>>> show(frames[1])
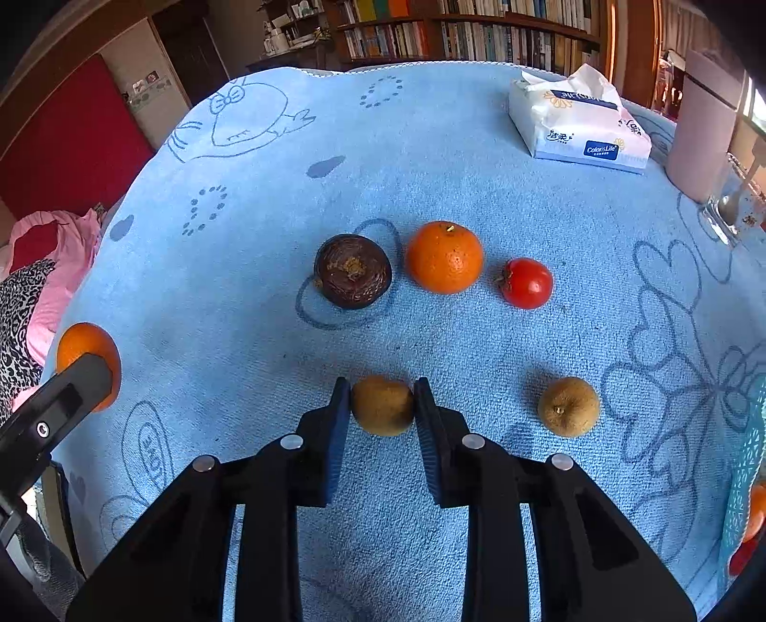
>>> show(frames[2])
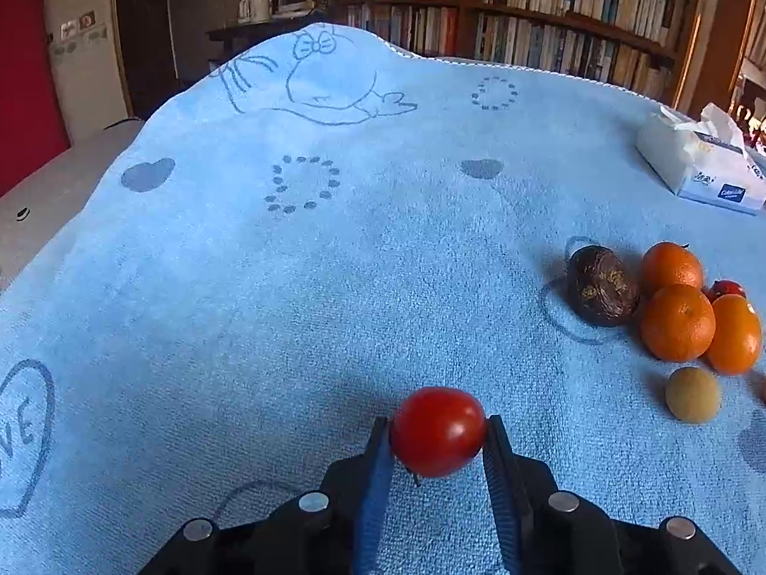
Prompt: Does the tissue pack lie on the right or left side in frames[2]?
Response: right

